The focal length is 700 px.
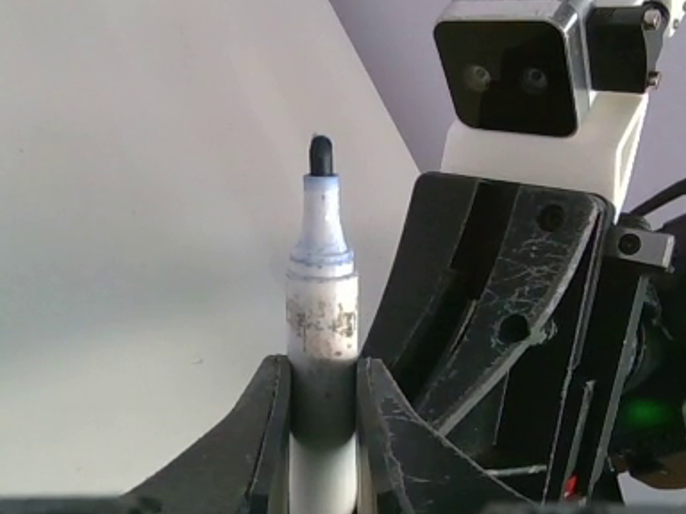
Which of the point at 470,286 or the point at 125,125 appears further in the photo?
the point at 125,125

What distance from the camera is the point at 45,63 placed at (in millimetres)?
490

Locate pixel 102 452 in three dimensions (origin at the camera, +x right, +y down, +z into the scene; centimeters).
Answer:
(-13.5, 11.0, 38.4)

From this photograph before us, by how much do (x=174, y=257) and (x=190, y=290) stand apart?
0.085 ft

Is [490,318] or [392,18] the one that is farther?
[392,18]

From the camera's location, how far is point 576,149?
208 mm

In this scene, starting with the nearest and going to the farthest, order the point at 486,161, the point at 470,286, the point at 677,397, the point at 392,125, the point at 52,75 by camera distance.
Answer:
the point at 470,286 → the point at 486,161 → the point at 677,397 → the point at 52,75 → the point at 392,125

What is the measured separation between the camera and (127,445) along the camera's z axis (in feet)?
1.302

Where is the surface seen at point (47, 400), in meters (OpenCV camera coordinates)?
(-0.162, 0.079, 0.374)

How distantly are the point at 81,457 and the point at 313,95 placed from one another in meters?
0.481

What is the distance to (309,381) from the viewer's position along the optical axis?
0.444 feet

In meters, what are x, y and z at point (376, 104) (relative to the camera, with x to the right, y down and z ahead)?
(0.039, -0.183, 0.847)

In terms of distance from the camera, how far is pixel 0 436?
0.347 m

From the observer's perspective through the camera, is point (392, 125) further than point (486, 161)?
Yes

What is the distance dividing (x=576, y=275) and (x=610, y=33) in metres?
0.067

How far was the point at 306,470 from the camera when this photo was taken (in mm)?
140

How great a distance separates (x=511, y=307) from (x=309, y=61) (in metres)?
0.646

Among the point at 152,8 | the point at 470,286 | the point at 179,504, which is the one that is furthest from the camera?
the point at 152,8

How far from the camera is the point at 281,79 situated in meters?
0.714

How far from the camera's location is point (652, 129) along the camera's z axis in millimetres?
758

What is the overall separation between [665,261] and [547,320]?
0.036 metres

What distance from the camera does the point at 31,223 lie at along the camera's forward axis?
41.9 centimetres

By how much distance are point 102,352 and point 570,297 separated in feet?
1.019
